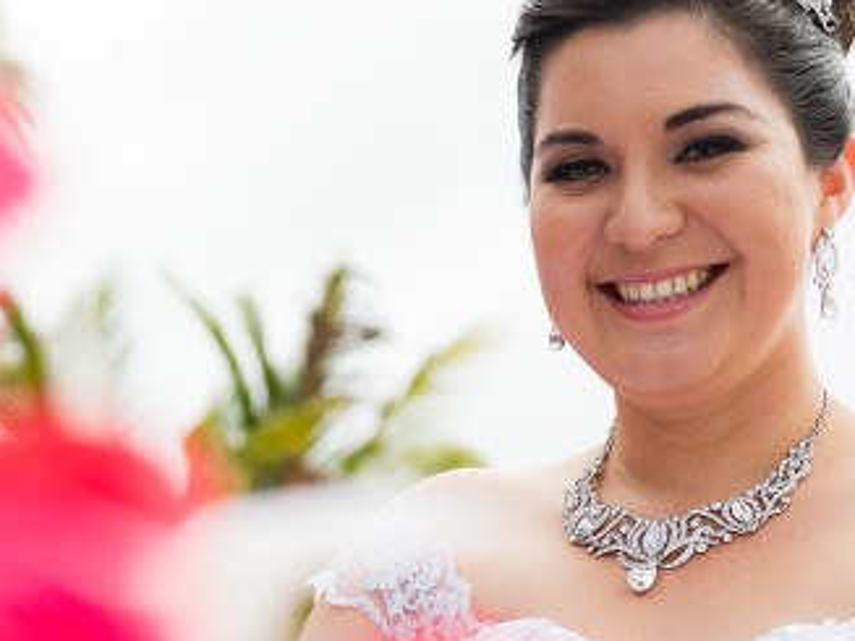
- How far away does the crystal necklace located at (681, 527) sit from the point where this was shot in m?
- 1.3 m
